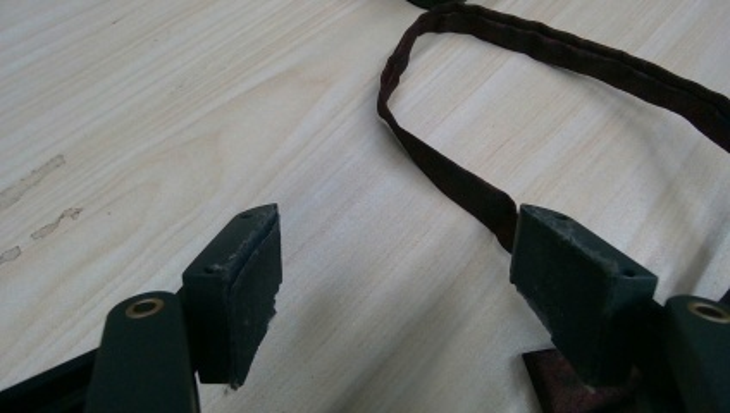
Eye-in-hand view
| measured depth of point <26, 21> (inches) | 7.2 |
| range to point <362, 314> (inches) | 4.9 |
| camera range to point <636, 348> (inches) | 2.7 |
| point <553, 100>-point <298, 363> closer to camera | point <298, 363> |
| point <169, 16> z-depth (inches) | 7.2 |
